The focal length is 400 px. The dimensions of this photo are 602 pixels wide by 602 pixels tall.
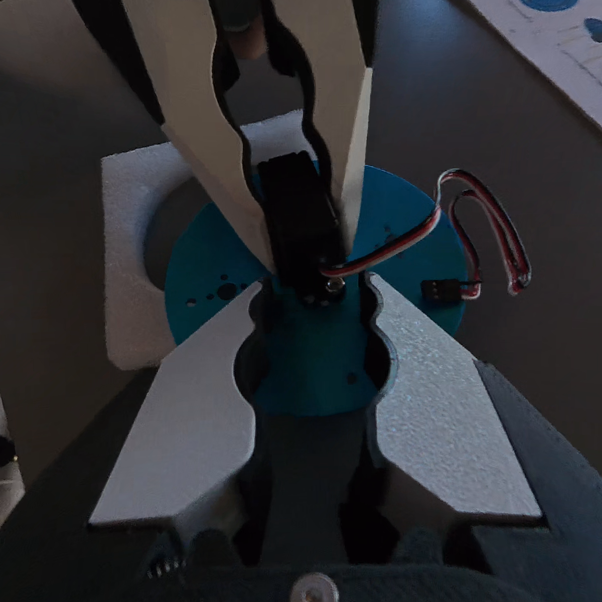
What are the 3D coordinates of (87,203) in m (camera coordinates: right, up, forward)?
(-0.110, 0.050, 0.222)

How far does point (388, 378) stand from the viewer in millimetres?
89

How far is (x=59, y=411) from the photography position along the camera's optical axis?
0.168m

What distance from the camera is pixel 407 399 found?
8.2cm

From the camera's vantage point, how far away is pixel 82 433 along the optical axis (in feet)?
0.259

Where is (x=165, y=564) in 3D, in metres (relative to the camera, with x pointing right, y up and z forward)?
(-0.020, -0.041, 0.062)

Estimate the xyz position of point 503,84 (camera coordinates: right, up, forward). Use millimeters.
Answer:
(120, 125, 235)

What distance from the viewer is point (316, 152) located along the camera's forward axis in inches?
5.94

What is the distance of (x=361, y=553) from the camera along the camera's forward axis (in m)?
0.131

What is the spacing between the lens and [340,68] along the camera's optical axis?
0.134 m

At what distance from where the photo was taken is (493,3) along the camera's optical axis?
0.270 m

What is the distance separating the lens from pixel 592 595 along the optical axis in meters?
0.050

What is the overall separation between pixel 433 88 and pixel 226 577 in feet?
0.859

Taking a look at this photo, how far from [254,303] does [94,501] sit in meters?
0.065
